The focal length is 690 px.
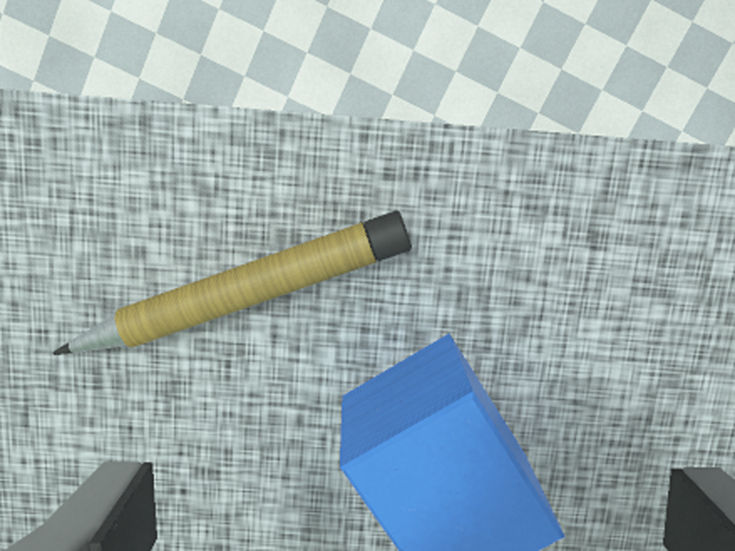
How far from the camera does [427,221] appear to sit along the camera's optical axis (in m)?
0.25

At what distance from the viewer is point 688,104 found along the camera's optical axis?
0.24 meters

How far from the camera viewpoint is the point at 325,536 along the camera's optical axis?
10.91 inches

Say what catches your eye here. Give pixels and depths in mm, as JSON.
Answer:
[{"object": "block", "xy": [442, 464], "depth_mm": 209}, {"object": "marker", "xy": [248, 285], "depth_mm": 236}]

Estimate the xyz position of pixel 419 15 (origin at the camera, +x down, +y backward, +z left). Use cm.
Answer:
(-8.6, -23.0, -1.7)

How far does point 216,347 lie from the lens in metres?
0.26

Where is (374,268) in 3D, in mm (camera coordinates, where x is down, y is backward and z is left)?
(-2, -250, -2)

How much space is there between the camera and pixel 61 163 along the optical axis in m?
0.24

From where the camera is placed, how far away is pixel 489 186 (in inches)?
9.61

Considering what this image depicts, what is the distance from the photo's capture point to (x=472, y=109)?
0.24 m

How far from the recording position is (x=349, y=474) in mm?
209

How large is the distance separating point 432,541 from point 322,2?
17.7 centimetres

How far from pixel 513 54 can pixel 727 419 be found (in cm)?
16.1
